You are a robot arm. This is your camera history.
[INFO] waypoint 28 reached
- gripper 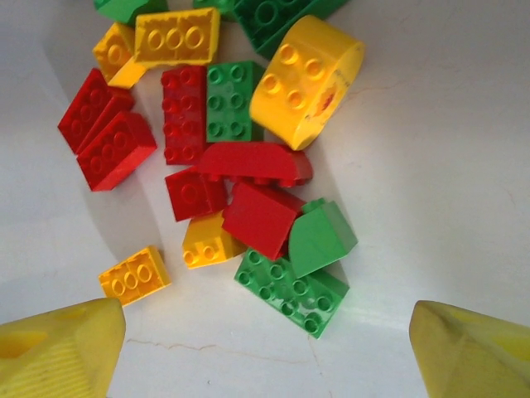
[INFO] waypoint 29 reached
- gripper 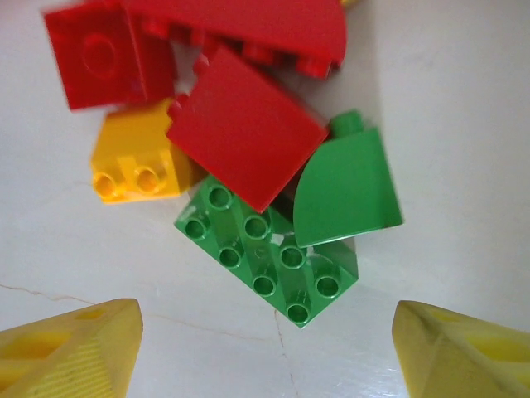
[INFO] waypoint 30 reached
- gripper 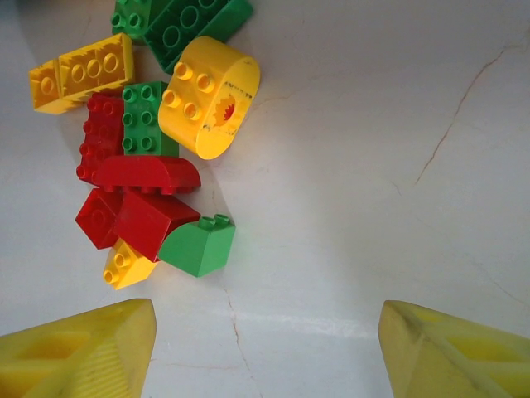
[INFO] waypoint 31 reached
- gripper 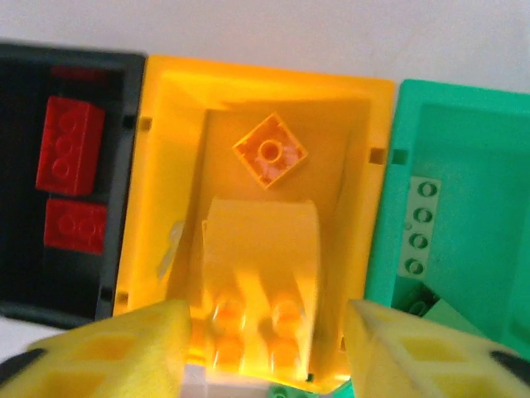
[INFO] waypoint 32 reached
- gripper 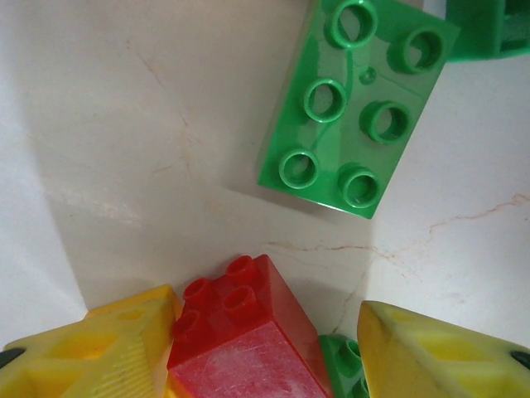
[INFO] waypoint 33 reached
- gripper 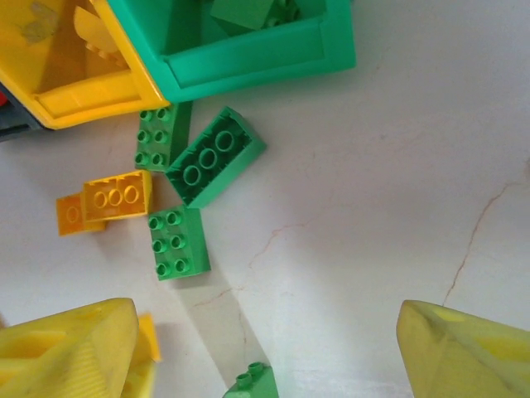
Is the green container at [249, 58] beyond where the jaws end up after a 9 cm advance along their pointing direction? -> Yes
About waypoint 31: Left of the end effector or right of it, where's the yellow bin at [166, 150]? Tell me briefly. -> Left!
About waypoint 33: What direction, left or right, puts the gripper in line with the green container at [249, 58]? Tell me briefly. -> Left for the green container at [249, 58].
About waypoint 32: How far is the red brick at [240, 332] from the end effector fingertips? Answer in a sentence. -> I'd put it at 1.5 cm.
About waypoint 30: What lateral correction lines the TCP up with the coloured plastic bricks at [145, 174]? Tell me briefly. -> Looks like 7.4 cm to the left.
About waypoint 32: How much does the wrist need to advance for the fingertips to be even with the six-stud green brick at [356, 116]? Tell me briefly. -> Roughly 0.6 cm.
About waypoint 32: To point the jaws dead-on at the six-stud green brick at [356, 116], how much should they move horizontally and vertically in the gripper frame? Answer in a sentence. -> Correction is 2.0 cm to the right and 5.6 cm up.
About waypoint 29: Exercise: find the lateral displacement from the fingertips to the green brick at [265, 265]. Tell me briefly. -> Looks like 0.1 cm to the left.
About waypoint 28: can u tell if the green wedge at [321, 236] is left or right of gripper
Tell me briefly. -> Right for the green wedge at [321, 236].
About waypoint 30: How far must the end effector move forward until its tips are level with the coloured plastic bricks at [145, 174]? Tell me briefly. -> Around 11.4 cm to go.
